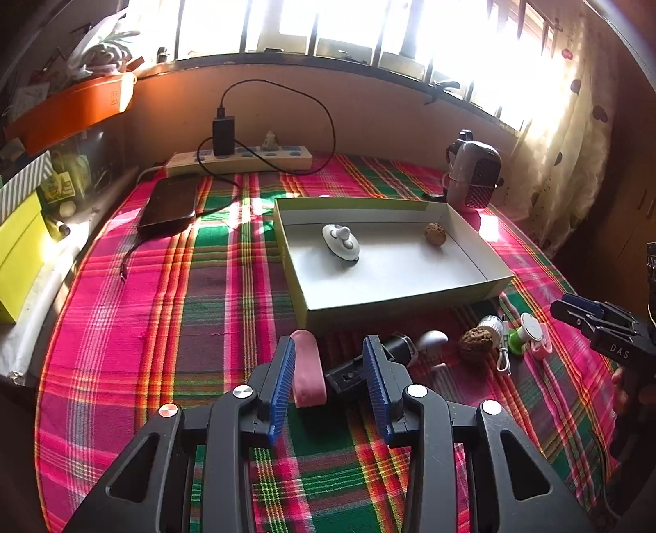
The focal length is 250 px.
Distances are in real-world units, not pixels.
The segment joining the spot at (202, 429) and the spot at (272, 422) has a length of 2.3 centimeters.
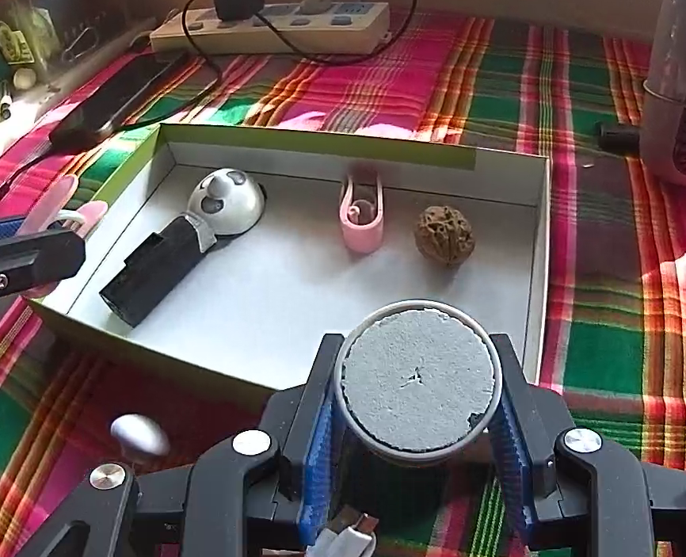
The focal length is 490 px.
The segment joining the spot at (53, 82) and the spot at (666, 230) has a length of 64.2 centimeters.
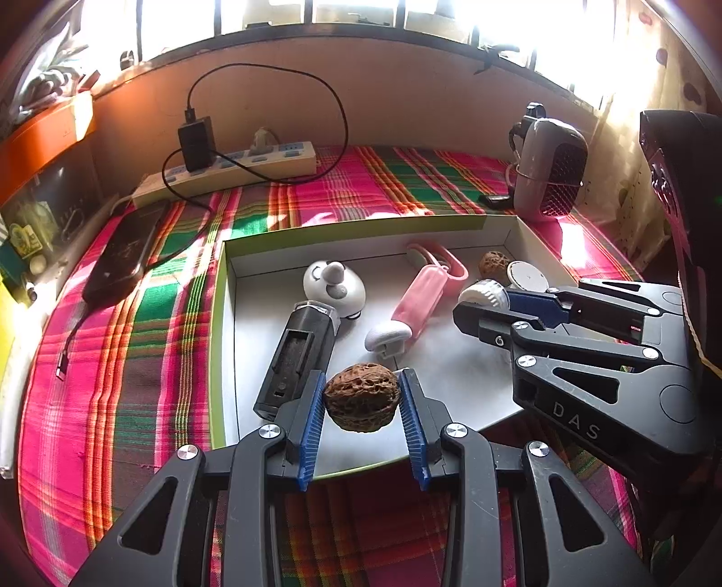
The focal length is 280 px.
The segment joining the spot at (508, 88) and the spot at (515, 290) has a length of 47.7 centimeters.
